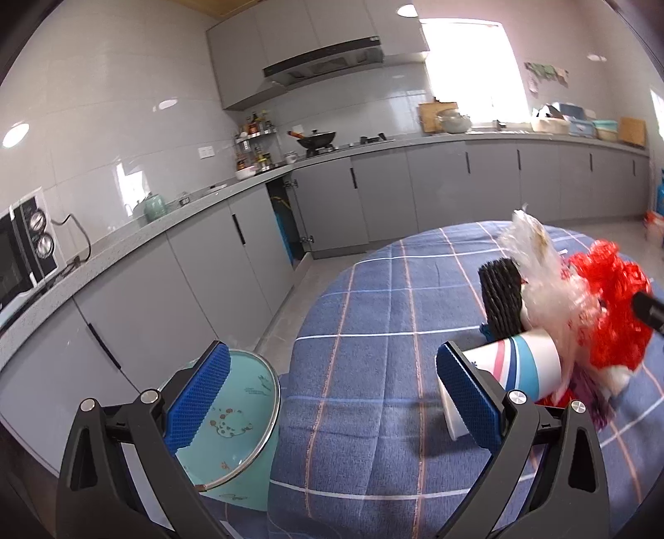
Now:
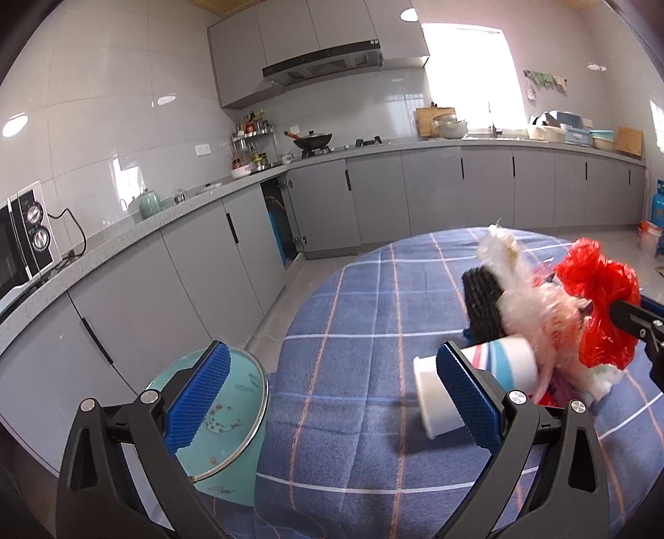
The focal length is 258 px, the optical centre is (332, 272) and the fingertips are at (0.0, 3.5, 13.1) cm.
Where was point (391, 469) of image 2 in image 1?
[411, 474]
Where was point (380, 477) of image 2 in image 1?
[400, 482]
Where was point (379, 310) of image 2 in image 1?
[393, 307]
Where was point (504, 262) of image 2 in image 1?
[532, 251]
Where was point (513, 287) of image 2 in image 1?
[542, 278]
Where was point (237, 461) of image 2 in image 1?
[250, 467]
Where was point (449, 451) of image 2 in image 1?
[471, 452]
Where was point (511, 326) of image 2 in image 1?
[534, 320]
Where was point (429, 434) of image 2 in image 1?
[452, 435]
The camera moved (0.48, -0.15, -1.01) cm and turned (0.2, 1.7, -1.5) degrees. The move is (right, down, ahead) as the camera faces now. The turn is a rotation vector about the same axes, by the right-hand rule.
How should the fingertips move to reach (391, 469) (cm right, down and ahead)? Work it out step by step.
Match in image 1: (411, 474)
Lens distortion: too large to triangulate
Depth by eye ~ 14.4 cm
Right of the camera ~ 4.3 cm
Down from the camera ~ 14.5 cm
Offset = (right, down, depth) - fingertips = (4.3, 14.5, 14.4) - (0.0, 3.5, 13.1) = (4.3, 11.0, 1.3) cm
Would the fingertips close on that exact spot? no
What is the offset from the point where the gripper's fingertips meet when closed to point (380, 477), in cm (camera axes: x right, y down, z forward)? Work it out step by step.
Match in image 1: (400, 482)
Lens distortion: too large to triangulate
Depth by eye ~ 14.0 cm
Right of the camera ~ 3.5 cm
Down from the camera ~ 14.9 cm
Offset = (right, down, depth) - fingertips = (3.5, 14.9, 14.0) - (0.0, 3.5, 13.1) = (3.5, 11.4, 0.9) cm
Would the fingertips close on that exact spot? no
